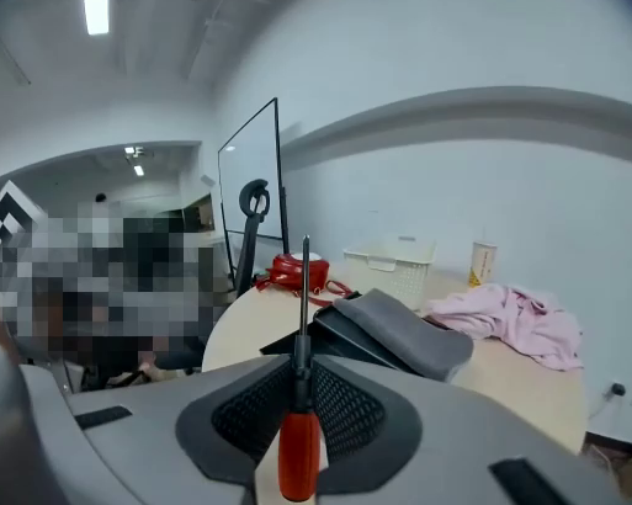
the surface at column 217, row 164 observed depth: 2350 mm
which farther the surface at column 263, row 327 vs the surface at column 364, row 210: the surface at column 364, row 210
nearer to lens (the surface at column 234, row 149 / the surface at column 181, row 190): the surface at column 234, row 149
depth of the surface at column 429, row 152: 717 mm
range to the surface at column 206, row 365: 289 mm
